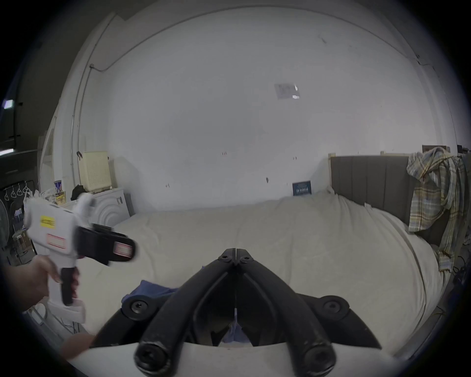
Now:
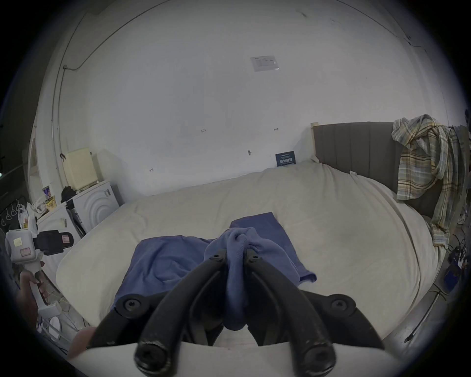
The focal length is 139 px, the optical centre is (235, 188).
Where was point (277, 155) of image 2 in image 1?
[293, 184]
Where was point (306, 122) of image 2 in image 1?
[323, 152]
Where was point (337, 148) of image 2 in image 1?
[353, 180]
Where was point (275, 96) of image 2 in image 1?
[295, 125]
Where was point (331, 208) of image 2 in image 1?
[347, 241]
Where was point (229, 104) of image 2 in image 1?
[250, 130]
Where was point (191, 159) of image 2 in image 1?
[208, 181]
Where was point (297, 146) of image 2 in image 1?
[313, 176]
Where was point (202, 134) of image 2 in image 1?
[222, 157]
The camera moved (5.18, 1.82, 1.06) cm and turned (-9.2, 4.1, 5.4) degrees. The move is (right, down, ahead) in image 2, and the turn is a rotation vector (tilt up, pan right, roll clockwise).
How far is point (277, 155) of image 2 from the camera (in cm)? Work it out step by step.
Same point in image 1: (293, 184)
Lens distortion: small
Without the rotation = (293, 184) rotated by (9.2, -4.1, -5.4) degrees = (281, 157)
Parallax in x = 281 - 277 = 4 px, too small to triangulate
Depth ≈ 117.1 cm
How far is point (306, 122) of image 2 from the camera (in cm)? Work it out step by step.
Same point in image 1: (323, 152)
Lens distortion: too large to triangulate
Depth ≈ 105.2 cm
